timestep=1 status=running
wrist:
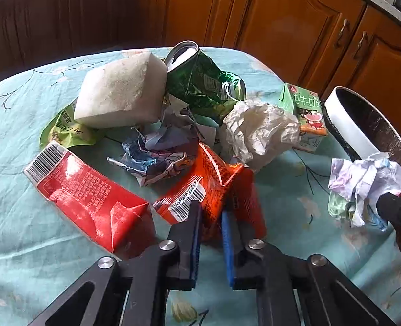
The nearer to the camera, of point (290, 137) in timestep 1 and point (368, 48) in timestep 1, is point (290, 137) in timestep 1.
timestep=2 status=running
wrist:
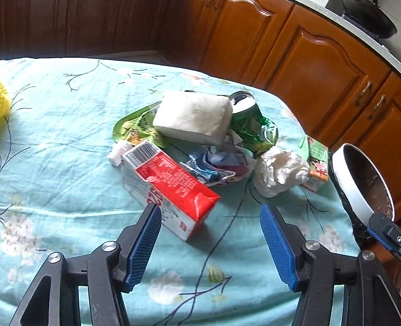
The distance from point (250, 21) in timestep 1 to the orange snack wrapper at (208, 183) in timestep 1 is 670 millimeters.
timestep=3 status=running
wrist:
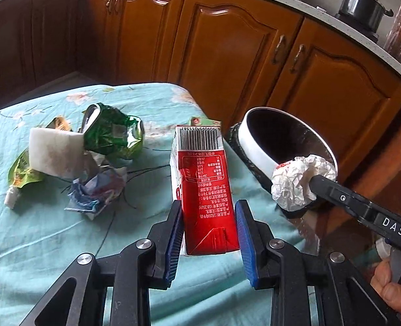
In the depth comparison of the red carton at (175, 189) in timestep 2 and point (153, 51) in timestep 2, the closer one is the red carton at (175, 189) in timestep 2.
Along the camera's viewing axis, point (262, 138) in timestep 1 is 131 millimeters out.
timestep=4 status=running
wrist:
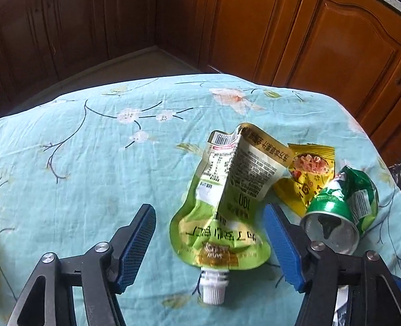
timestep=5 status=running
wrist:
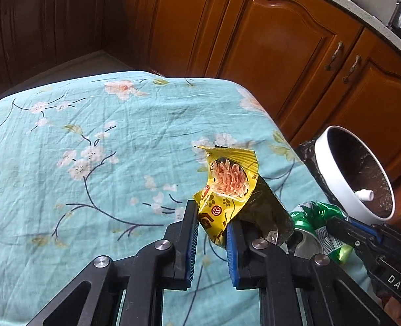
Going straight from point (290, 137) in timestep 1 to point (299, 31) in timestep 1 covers 560 millimeters.
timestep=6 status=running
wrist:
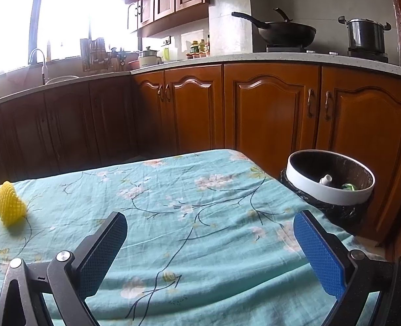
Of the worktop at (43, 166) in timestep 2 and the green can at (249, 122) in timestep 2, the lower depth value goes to the worktop.
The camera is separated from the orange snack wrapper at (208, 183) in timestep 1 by 120 millimeters.
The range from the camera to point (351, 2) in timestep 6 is 676 millimeters.
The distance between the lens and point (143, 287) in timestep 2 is 155 millimeters.
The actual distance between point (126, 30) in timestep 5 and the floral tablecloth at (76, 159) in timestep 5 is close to 956 millimeters.
